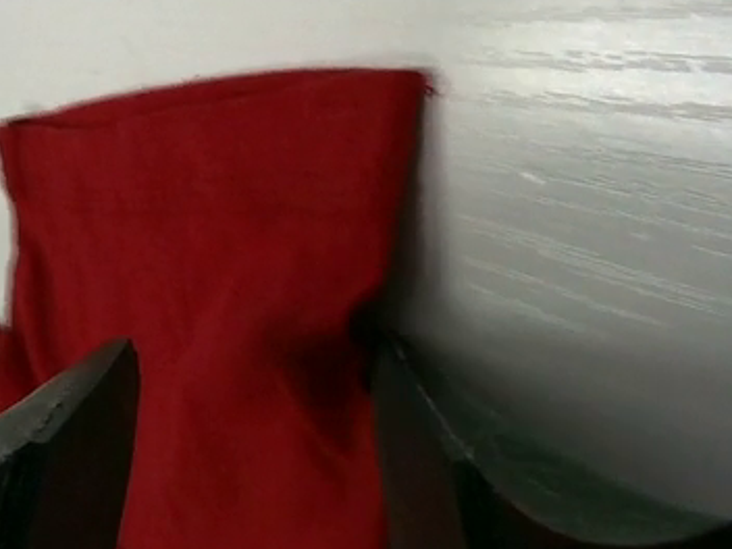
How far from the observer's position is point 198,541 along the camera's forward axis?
0.710 feet

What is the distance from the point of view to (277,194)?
165 mm

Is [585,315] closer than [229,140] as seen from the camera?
Yes

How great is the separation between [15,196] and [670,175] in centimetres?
22.2

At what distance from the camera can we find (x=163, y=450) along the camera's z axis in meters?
0.216

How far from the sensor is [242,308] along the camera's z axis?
17.6 cm

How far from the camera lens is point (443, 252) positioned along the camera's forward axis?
14.0 cm

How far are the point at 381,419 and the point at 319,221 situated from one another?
3.9 cm

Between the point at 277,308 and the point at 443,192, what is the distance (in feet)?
0.156

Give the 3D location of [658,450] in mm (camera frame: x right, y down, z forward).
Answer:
(40, 24, 117)

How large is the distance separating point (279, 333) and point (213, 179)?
0.039 m

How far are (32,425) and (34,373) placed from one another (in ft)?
0.642

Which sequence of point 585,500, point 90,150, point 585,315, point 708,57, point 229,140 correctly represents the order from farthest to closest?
point 90,150 → point 229,140 → point 585,315 → point 708,57 → point 585,500

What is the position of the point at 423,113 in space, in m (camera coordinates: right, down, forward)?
(0.009, -0.027, 0.137)

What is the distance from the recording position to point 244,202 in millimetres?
174

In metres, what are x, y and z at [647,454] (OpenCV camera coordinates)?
(0.039, 0.025, 0.119)

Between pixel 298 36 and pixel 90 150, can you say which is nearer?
pixel 298 36

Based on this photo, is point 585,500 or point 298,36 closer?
point 585,500

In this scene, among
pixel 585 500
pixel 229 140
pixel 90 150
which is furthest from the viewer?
pixel 90 150

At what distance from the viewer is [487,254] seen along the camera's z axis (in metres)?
0.133

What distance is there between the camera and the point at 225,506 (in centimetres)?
20.1

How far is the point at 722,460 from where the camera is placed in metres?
0.111

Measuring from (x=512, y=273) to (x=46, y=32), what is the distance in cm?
18.3
